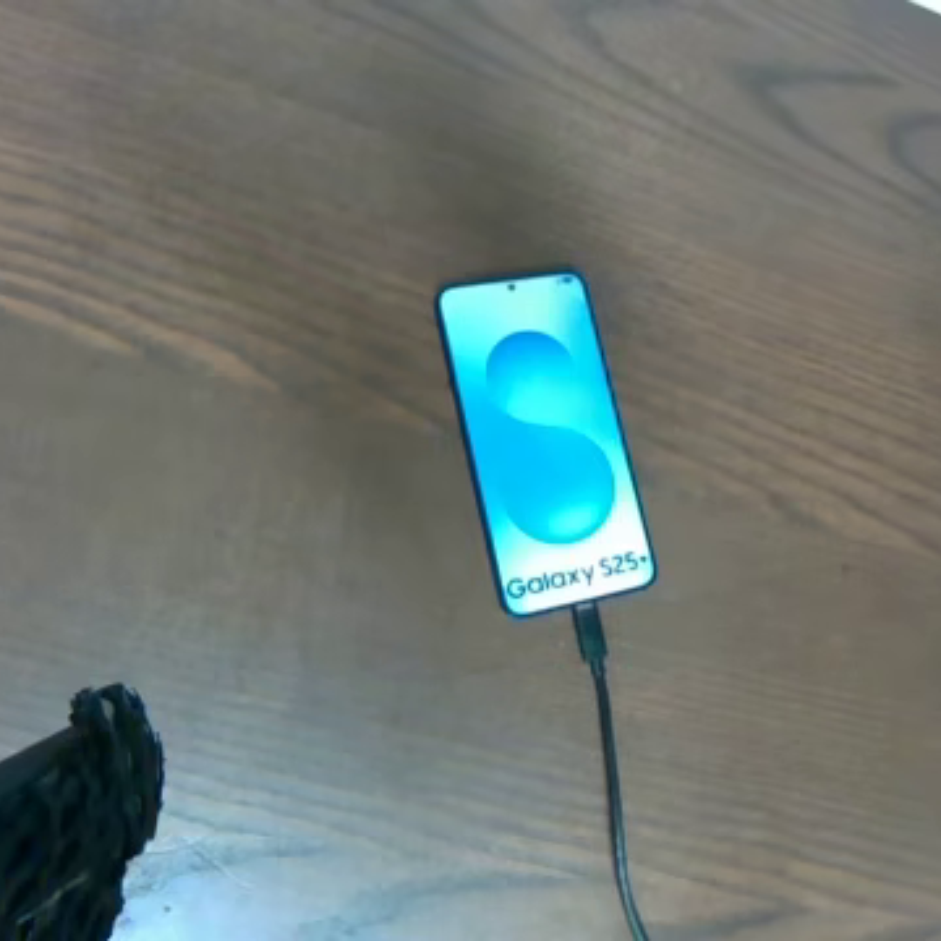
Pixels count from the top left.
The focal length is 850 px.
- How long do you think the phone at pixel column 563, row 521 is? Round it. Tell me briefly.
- close to 6 inches
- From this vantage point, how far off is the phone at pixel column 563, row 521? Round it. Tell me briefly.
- I'd estimate 15 inches.
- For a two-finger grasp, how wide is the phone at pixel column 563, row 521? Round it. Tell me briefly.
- That'd be about 3 inches.
